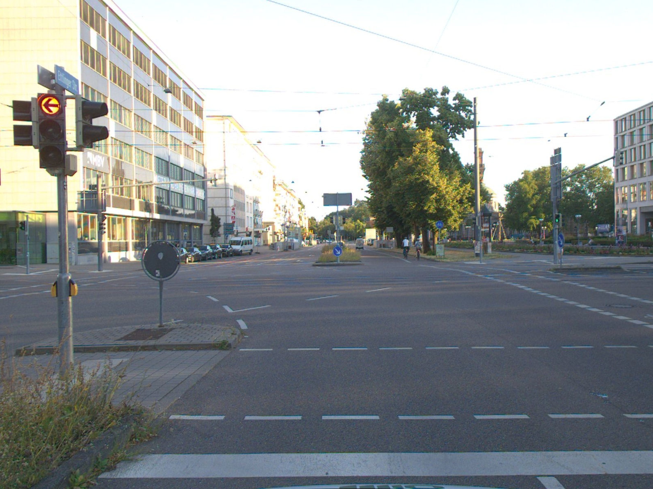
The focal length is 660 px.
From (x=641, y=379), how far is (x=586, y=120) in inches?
685

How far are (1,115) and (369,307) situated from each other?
157 ft

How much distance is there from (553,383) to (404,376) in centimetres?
168

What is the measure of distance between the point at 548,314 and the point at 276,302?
265 inches

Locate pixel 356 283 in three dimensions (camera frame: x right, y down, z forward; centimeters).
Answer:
(104, 130, 2297)

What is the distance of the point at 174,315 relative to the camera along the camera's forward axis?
14.6 metres

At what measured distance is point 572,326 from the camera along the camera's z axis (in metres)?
12.0

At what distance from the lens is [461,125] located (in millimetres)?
66921

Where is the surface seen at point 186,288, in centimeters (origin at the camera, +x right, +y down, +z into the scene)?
(-485, 144, 2308)

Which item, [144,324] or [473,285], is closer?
[144,324]

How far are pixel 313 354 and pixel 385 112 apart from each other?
60.6m

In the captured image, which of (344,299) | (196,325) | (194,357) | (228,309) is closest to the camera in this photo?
(194,357)

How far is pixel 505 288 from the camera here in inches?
773

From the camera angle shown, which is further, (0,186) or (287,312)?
(0,186)

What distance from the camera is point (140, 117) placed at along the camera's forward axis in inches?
2743

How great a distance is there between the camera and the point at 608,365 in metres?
8.31

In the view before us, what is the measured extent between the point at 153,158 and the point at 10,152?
21550mm

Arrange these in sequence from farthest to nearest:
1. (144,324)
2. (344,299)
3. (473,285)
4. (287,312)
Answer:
(473,285), (344,299), (287,312), (144,324)

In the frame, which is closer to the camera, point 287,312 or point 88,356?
point 88,356

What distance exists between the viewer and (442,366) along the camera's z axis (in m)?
8.43

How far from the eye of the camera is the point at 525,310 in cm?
1452

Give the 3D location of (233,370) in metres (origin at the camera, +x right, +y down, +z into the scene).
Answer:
(-1.16, 1.49, 8.24)

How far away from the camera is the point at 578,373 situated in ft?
25.9
